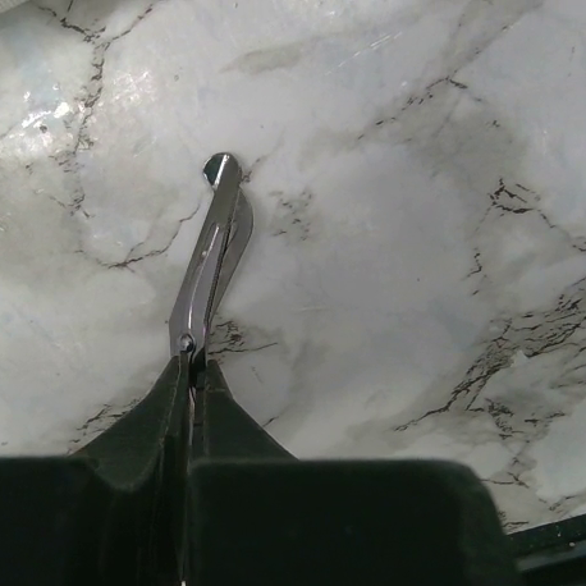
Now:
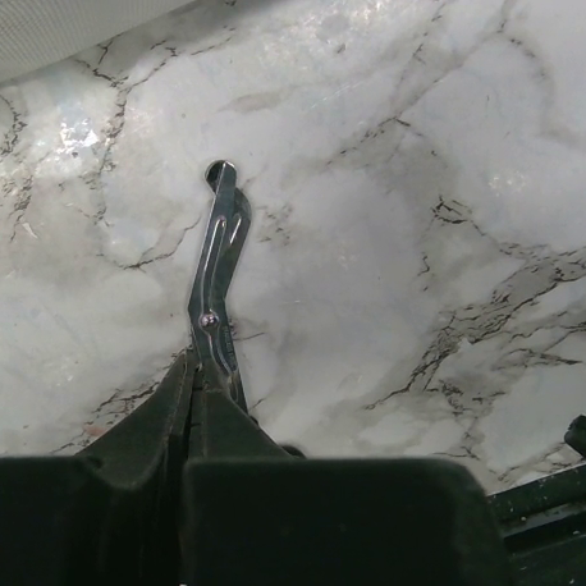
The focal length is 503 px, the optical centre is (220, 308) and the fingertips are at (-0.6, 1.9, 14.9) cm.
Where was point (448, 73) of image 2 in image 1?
[522, 16]
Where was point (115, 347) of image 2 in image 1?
[102, 357]
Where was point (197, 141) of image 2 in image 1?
[194, 111]
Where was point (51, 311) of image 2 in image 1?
[26, 317]
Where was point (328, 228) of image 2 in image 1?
[357, 219]
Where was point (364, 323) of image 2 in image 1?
[397, 332]
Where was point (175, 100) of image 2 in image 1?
[166, 58]
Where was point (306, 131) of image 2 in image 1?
[332, 96]
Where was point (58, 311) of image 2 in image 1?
[33, 317]
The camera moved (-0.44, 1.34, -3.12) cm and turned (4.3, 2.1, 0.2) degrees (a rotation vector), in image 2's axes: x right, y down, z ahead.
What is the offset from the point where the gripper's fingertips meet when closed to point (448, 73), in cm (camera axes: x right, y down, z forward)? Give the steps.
Same point in image 1: (522, 16)
Lens distortion: small
Without the rotation = (522, 16) rotated by (-4.3, -2.1, -0.2) degrees = (486, 69)
Shift in x = 486 − 448 = 38 px
Pixels from centre = 486 − 220 = 266 px
Depth = (focal length × move right − pixels from centre × move ahead) / shift = (503 × (-0.44) − 266 × (-3.12)) / 38 = (-221.32 − (-829.92)) / 38 = 608.6 / 38 = 16.0 cm
Right of the camera = (x − centre x) × depth / focal length = (448 − 220) × 16.0 / 503 = 7.3 cm
Down from the camera = (y − centre y) × depth / focal length = (73 − 308) × 16.0 / 503 = -7.5 cm
Offset = (right, down, depth) − fingertips = (7.3, -7.5, 16.0) − (-0.6, 1.9, 14.9) = (7.9, -9.4, 1.1) cm
If I closed now, would that point be between the fingertips? no
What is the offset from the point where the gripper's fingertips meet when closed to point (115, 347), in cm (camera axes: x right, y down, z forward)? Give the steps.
Same point in image 1: (102, 357)
Lens distortion: small
Without the rotation = (102, 357) rotated by (-4.3, -2.1, -0.2) degrees = (81, 397)
Shift in y = 397 − 347 = 50 px
Pixels from centre = 397 − 308 = 89 px
Depth = (focal length × move down − pixels from centre × move ahead) / shift = (503 × 1.34 − 89 × (-3.12)) / 50 = (674.02 − (-277.68)) / 50 = 951.7 / 50 = 19.0 cm
Right of the camera = (x − centre x) × depth / focal length = (115 − 220) × 19.0 / 503 = -4.0 cm
Down from the camera = (y − centre y) × depth / focal length = (347 − 308) × 19.0 / 503 = 1.5 cm
Offset = (right, down, depth) − fingertips = (-4.0, 1.5, 19.0) − (-0.6, 1.9, 14.9) = (-3.4, -0.4, 4.1) cm
If I closed now, would that point be between the fingertips? no
